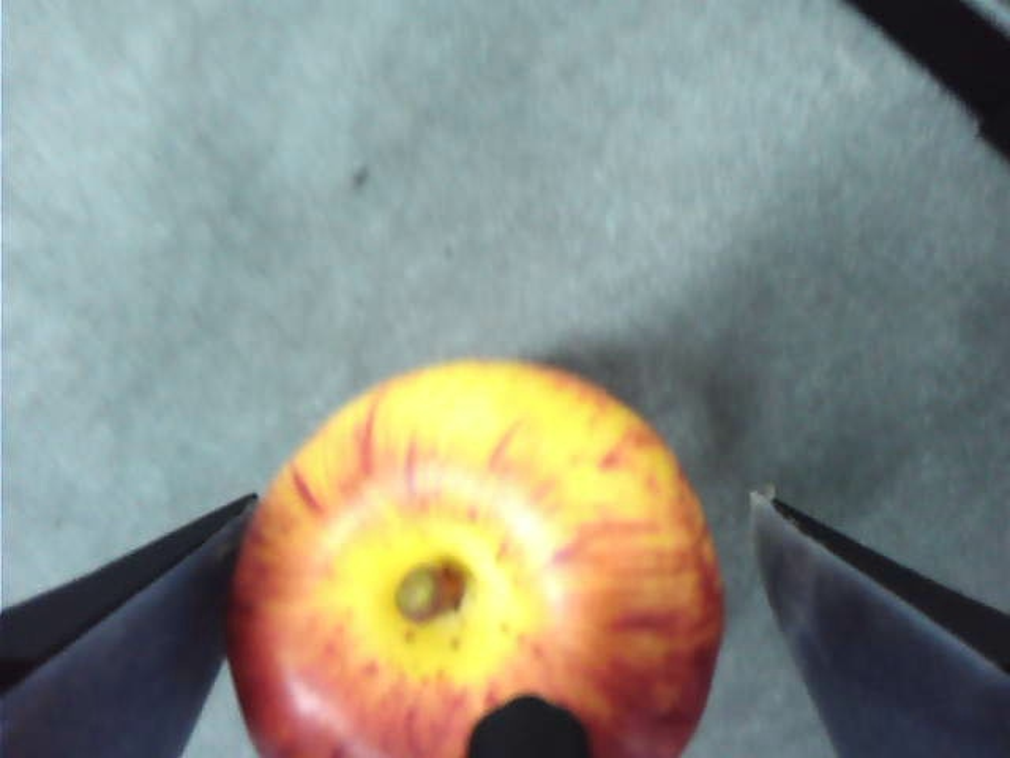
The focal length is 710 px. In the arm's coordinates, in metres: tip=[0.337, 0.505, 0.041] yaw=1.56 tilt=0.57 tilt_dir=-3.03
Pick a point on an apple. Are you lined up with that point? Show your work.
Apple: at (475, 559)
Where the gripper would land: (517, 514)
Offset right in the picture ≈ -0.003 m
Offset up in the picture ≈ -0.006 m
Picture right, in the arm's axes = (cos(yaw), sin(yaw)) = (cos(1.56), sin(1.56)) = (0.011, 1.000)
Picture up, in the arm's axes = (-sin(yaw), cos(yaw)) = (-1.000, 0.011)
Move = offset right × picture right + offset up × picture up = -0.003 × (0.011, 1.000) + (-0.006) × (-1.000, 0.011) = (0.006, -0.003) m
New position = tip + move = (0.337, 0.505) + (0.006, -0.003) = (0.343, 0.502) m
Distance to move = √(0.006² + (-0.003)²) = 0.007 m
Lined up (within 0.02 m)? 0.007 < 0.02, so yes
